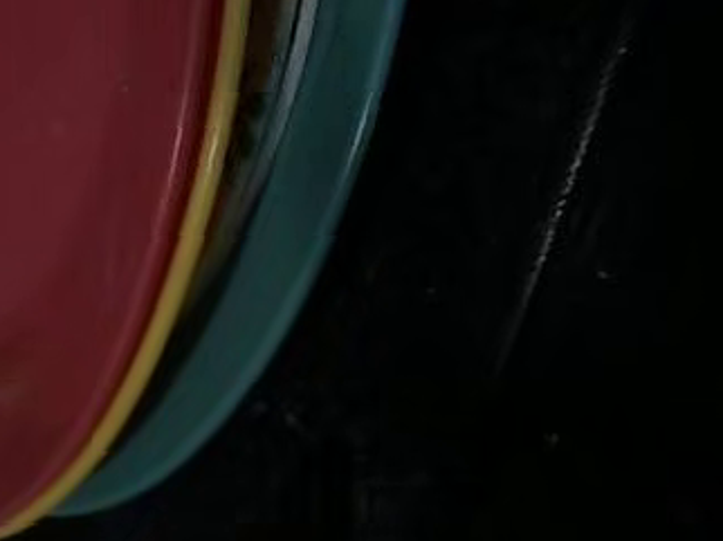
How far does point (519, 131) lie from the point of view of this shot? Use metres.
0.129 m

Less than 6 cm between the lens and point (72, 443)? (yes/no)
No

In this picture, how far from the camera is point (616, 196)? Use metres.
0.122 m

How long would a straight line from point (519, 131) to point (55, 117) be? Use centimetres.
7.5 cm

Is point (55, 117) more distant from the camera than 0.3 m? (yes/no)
No

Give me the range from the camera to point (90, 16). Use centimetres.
14.4 cm

